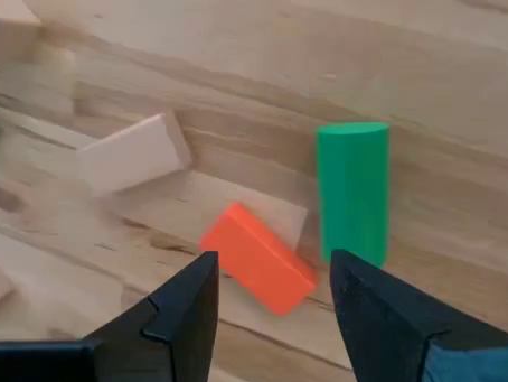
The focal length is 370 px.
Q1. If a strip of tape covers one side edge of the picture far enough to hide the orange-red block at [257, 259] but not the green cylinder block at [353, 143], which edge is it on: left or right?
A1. Left.

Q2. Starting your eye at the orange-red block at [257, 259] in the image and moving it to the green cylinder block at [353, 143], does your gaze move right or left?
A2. Right.

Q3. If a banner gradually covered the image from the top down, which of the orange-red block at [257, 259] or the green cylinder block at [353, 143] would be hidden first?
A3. The green cylinder block.

